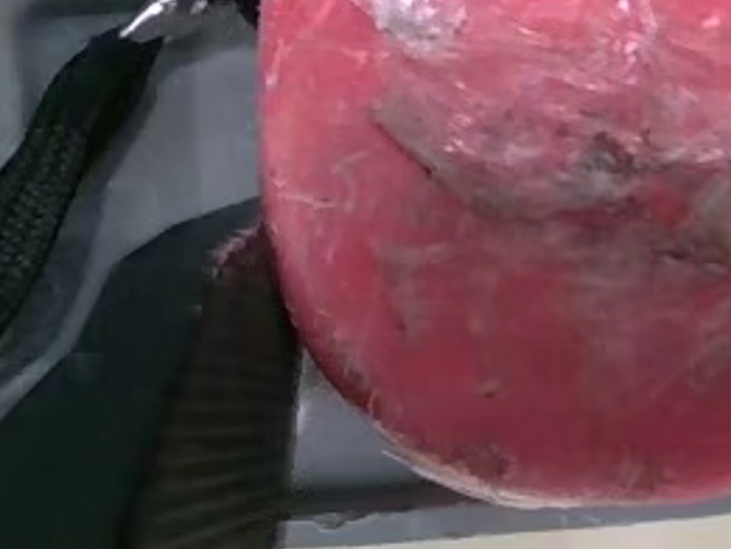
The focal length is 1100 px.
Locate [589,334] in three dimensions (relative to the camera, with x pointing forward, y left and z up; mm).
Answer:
(84, -17, -5)

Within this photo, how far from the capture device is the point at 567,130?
3.23 inches

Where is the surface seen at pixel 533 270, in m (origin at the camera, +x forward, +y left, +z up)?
(0.084, -0.013, 0.000)

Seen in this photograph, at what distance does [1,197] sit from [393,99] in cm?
4.3

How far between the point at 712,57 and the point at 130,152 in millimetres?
58

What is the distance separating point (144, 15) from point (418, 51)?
0.110ft

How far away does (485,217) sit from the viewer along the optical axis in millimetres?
84

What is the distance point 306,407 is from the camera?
102 millimetres

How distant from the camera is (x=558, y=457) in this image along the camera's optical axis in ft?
0.283

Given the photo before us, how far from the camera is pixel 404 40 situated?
84 mm

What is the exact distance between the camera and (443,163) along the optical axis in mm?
84

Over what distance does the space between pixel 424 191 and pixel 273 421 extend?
0.077 ft

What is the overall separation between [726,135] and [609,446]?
0.026 meters

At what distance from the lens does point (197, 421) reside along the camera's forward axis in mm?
76

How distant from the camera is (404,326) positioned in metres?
0.087

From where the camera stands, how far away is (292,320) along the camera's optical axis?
9.7cm

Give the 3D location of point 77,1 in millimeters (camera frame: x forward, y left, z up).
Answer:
(105, 27, 26)

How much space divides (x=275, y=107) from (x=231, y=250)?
0.012 m
